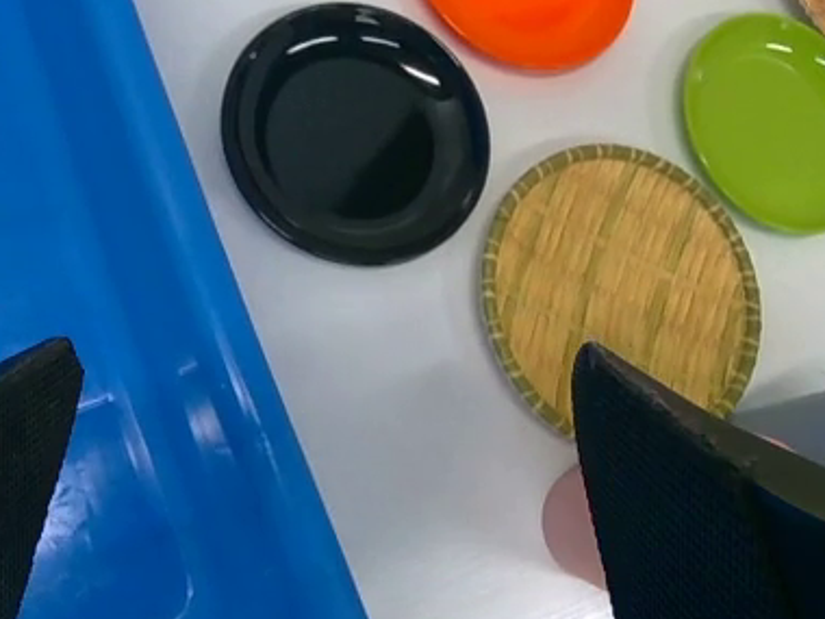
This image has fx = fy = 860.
<question>Is the green plate at x=776, y=105 most distant from the right or left edge of the photo?</question>
<answer>left</answer>
<question>Which side should I shove the green plate at x=776, y=105 from, right or left, so it slides out of the frame across the more distant side edge?</question>
<answer>right</answer>
